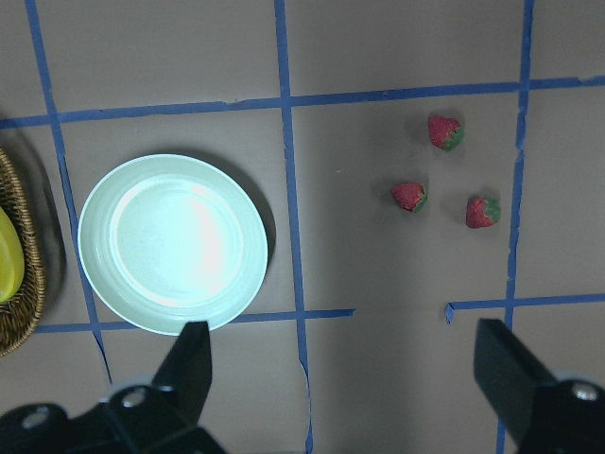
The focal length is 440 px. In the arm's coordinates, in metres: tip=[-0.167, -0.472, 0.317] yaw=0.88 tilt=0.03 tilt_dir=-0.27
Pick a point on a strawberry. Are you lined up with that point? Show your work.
Strawberry: at (446, 132)
Going straight down, the gripper lands at: (323, 191)
Offset right in the picture ≈ 0.118 m
Offset up in the picture ≈ 0.060 m
Picture right, in the arm's axes = (cos(yaw), sin(yaw)) = (cos(0.88), sin(0.88)) = (0.637, 0.771)
Picture up, in the arm's axes = (-sin(yaw), cos(yaw)) = (-0.771, 0.637)
Move = offset right × picture right + offset up × picture up = 0.118 × (0.637, 0.771) + 0.060 × (-0.771, 0.637) = (0.029, 0.129) m
New position = tip + move = (-0.167, -0.472) + (0.029, 0.129) = (-0.138, -0.343) m
Distance to move = √(0.029² + 0.129²) = 0.132 m
Lined up (within 0.02 m)? 0.132 ≥ 0.02, so no
